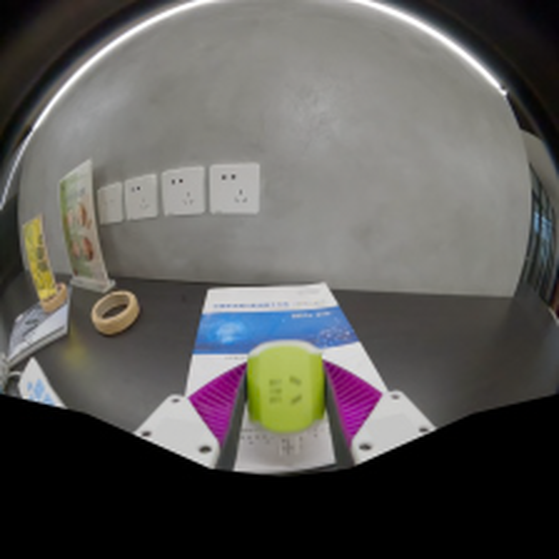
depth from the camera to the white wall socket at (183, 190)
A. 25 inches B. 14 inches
B
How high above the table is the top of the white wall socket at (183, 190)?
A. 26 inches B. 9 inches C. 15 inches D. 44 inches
B
